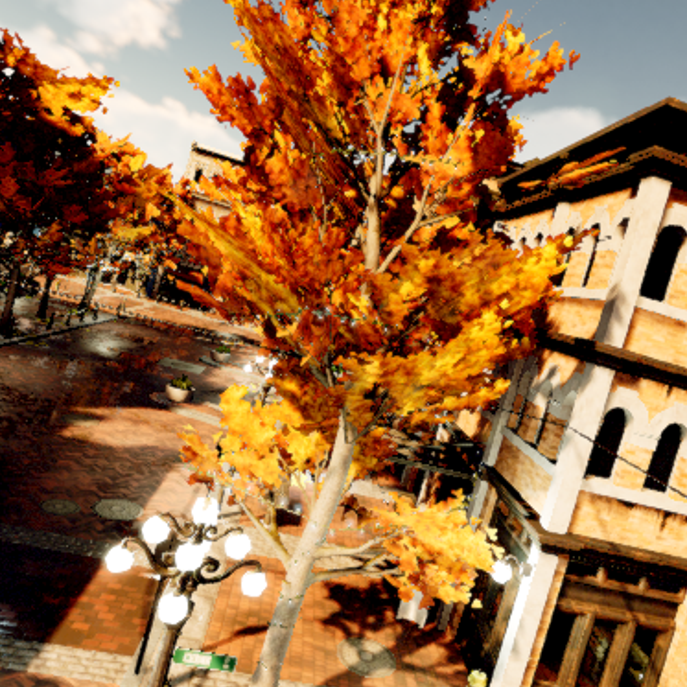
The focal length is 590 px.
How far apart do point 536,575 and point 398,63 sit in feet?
23.6

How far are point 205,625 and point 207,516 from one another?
17.8 feet

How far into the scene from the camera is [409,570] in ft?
23.3

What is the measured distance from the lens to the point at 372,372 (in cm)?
644

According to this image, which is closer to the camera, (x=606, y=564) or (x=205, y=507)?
(x=205, y=507)

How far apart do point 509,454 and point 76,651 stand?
24.5 feet

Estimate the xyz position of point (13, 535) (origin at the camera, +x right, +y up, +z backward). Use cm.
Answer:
(-599, -351, -1185)

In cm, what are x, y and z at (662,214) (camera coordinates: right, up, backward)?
(456, 185, -788)

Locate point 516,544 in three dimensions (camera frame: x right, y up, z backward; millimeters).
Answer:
(3020, -3446, -9987)

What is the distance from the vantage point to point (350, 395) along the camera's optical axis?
6.70 m

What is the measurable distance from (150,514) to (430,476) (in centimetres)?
675

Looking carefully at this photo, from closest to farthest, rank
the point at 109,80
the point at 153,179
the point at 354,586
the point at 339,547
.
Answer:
the point at 339,547 < the point at 354,586 < the point at 109,80 < the point at 153,179

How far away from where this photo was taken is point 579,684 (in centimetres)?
915

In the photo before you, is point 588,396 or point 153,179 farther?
point 153,179

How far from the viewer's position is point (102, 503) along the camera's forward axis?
1390 centimetres

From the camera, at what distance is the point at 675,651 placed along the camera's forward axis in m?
8.87

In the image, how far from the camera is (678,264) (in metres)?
8.27

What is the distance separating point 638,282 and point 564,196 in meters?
3.36

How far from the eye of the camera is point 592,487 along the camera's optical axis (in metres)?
8.39

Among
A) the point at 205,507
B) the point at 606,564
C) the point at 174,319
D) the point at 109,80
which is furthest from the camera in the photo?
the point at 174,319

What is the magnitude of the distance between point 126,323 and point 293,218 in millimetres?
34382

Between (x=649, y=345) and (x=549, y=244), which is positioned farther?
(x=649, y=345)

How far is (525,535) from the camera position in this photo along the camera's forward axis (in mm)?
9641
